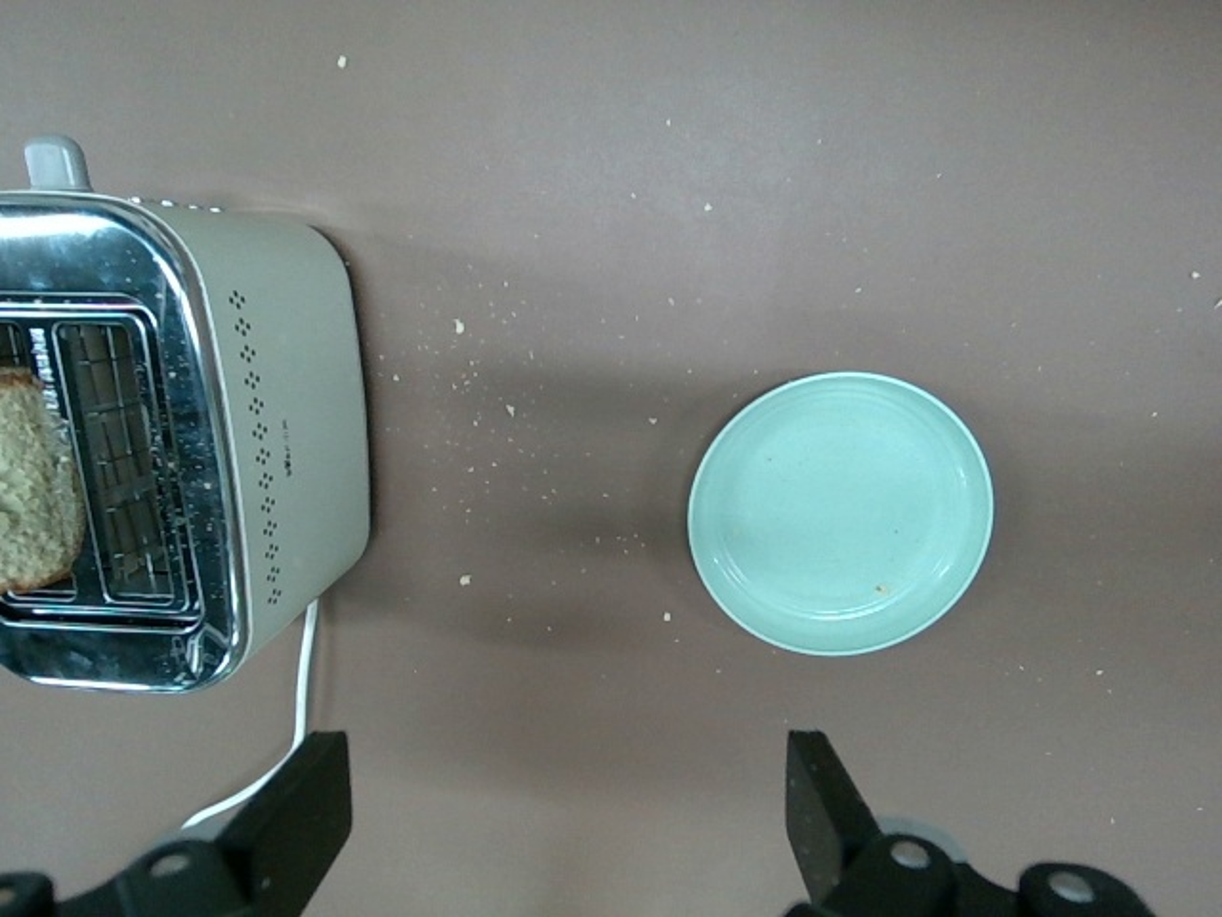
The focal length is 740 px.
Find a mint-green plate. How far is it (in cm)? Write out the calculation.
Pixel: (842, 505)
Edge pixels: (690, 513), (991, 513)
Span in pixels = 991 − 690 = 301 px
True span ≈ 19.8 cm
Distance from the camera = focal length × true span ÷ span in pixels = 740 × 19.8 ÷ 301 = 48.7 cm
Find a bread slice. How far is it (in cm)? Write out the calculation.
Pixel: (41, 478)
Edge pixels: (42, 396), (42, 585)
Span in pixels = 585 − 396 = 189 px
True span ≈ 9.5 cm
Distance from the camera = focal length × true span ÷ span in pixels = 740 × 9.5 ÷ 189 = 37.2 cm
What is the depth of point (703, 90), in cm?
44.9
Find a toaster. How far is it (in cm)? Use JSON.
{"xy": [184, 333], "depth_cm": 32.9}
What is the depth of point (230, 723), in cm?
60.2
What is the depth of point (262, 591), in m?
0.39
